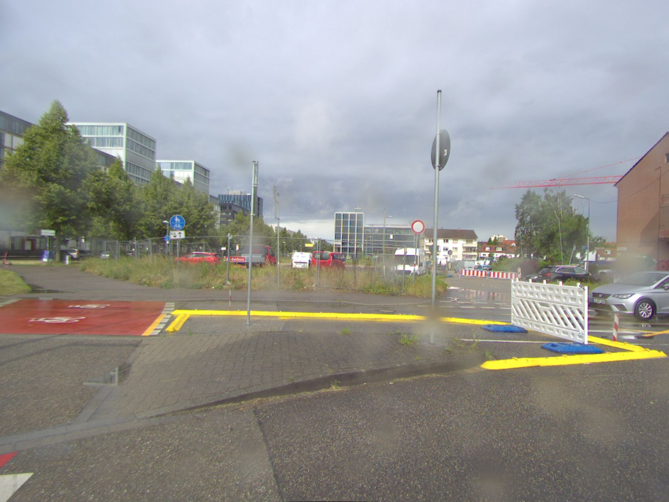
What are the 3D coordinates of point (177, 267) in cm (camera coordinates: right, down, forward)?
(-628, 64, 1637)

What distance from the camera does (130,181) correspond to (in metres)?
50.2

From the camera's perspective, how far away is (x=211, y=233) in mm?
78387

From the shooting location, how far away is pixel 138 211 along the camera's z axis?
50.3 meters

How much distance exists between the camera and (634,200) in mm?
39362

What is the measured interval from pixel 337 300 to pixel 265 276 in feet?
13.8

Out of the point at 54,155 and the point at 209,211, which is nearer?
the point at 54,155

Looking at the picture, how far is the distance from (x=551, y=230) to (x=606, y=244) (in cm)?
2154

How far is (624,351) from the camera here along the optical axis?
6.92m

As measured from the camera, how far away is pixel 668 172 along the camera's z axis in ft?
120

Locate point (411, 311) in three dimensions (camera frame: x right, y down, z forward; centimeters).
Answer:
(192, 147, 1034)

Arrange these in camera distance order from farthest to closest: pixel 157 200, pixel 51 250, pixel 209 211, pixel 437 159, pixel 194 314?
1. pixel 209 211
2. pixel 157 200
3. pixel 51 250
4. pixel 194 314
5. pixel 437 159

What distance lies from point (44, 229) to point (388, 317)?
36781 mm

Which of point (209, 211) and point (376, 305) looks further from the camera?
point (209, 211)

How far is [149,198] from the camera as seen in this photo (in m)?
56.1

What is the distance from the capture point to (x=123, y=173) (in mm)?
50625

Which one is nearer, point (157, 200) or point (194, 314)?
point (194, 314)

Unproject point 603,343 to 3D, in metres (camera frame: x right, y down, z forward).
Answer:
(5.05, 1.67, 7.73)

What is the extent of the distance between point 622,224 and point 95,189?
165 feet

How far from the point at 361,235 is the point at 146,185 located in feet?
168

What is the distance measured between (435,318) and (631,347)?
395 cm

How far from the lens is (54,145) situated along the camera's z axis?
1431 inches

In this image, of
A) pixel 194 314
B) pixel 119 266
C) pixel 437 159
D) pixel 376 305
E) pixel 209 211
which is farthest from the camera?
pixel 209 211
